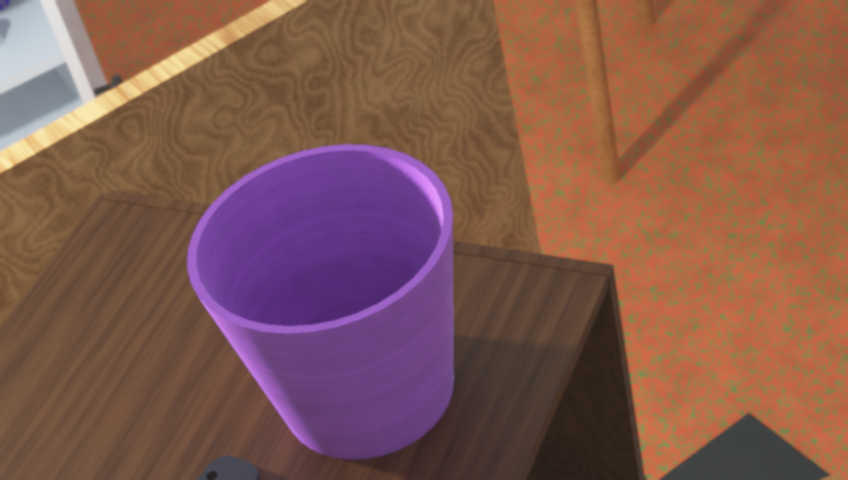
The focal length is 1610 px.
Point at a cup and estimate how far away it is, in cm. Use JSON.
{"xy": [332, 267], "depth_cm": 57.5}
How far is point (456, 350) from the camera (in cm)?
57.9
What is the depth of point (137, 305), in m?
0.63
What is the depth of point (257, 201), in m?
0.55
